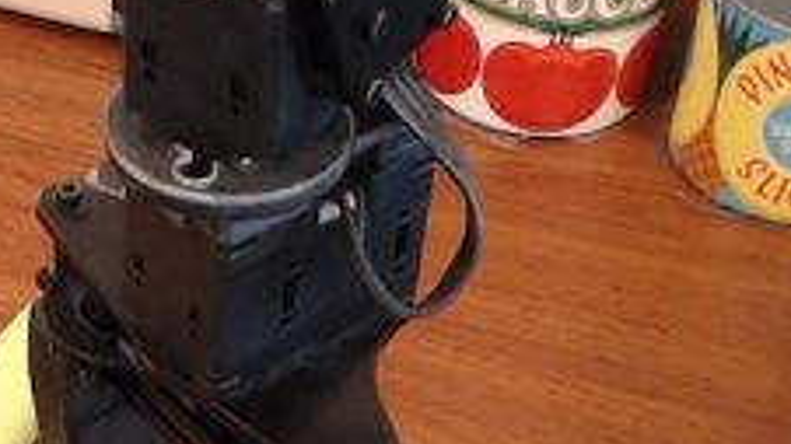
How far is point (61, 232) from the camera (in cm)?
39.1
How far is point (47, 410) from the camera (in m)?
0.412
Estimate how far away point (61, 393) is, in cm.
40.2
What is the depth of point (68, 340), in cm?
39.6
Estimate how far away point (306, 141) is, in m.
0.334
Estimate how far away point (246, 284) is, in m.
0.345
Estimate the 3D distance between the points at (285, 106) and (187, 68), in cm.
1.6
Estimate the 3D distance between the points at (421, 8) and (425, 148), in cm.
2.7
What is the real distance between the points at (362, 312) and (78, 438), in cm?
6.8
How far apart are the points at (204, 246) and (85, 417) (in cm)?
7.5
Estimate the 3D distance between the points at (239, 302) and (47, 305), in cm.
6.2
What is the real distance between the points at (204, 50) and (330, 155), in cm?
2.8
